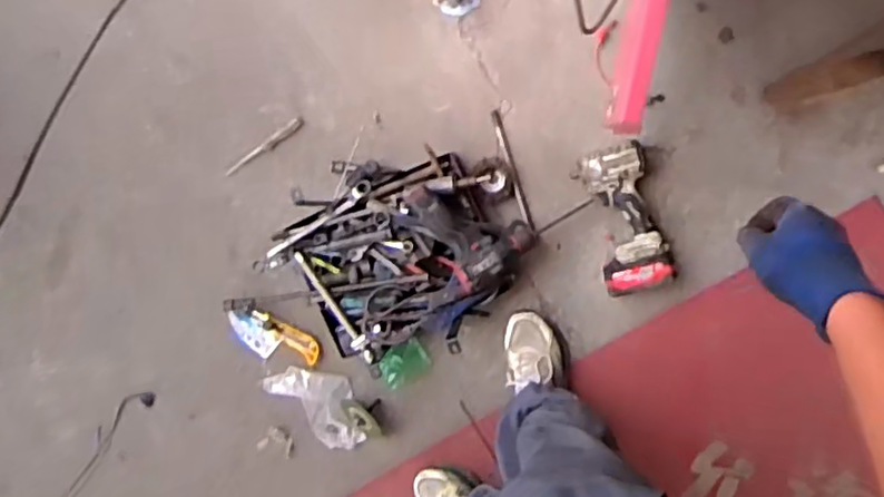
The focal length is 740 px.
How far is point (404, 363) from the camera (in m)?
1.298
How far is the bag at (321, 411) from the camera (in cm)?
133.1
